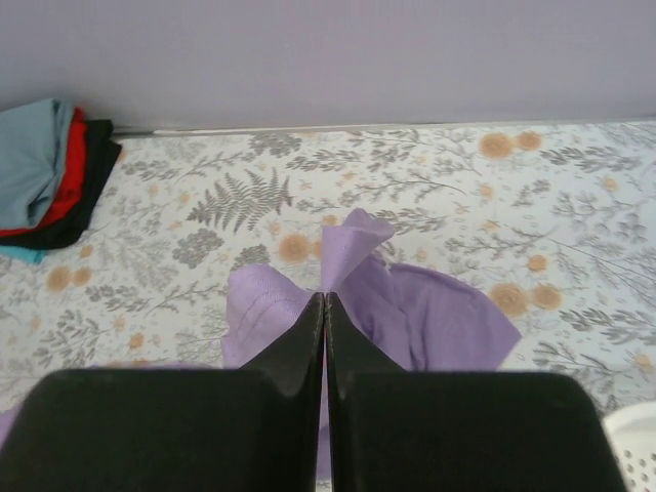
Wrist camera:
In camera coordinates, point x=560, y=458 has a depth of 30 millimeters.
In camera coordinates, point x=551, y=195 has a depth of 479 millimeters.
In camera coordinates, point x=276, y=363 has a depth of 84 millimeters.
